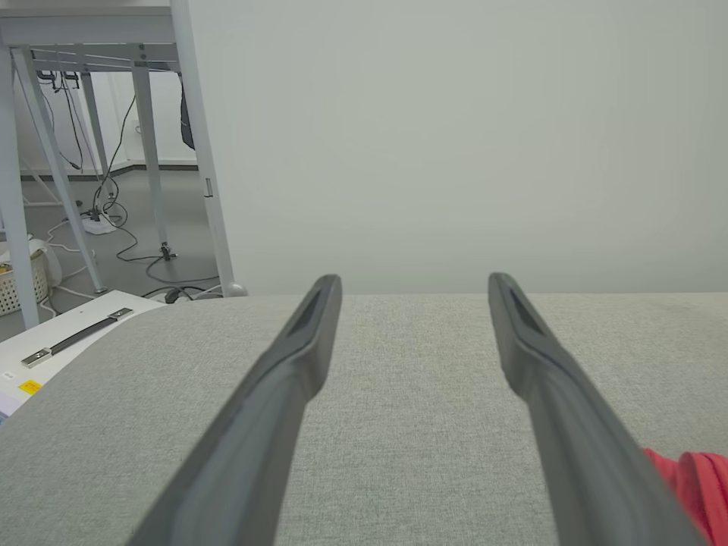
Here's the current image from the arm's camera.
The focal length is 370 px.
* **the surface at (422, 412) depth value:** 28 cm
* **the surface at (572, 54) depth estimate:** 52 cm
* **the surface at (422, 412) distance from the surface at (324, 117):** 49 cm
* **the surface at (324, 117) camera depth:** 60 cm
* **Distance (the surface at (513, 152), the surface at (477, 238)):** 16 cm
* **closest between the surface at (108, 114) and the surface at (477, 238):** the surface at (477, 238)
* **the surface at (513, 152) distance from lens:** 58 cm
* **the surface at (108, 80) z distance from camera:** 216 cm
